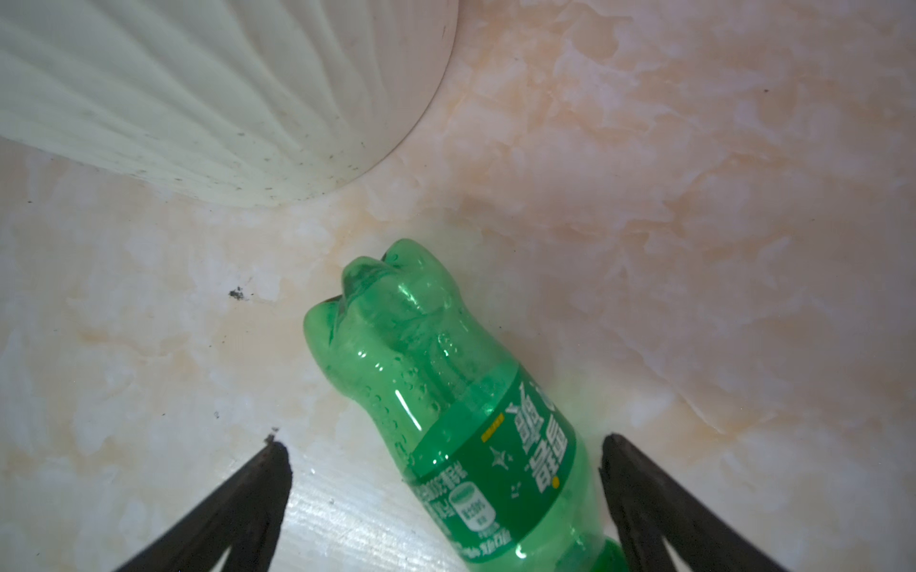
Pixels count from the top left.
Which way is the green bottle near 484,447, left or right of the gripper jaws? right
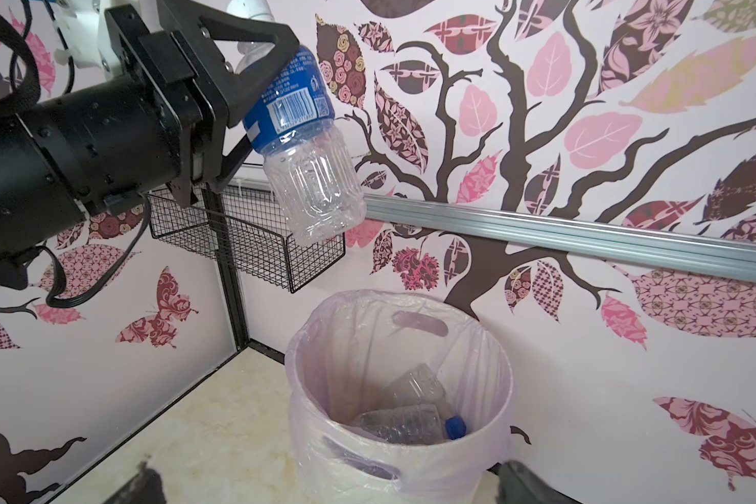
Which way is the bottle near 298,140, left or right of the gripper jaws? left
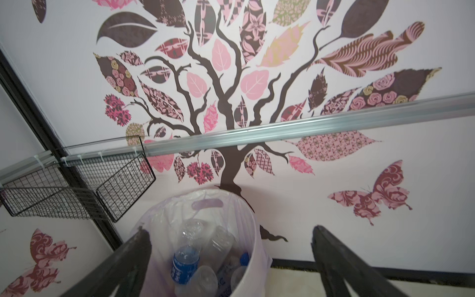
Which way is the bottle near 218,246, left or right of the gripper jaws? left
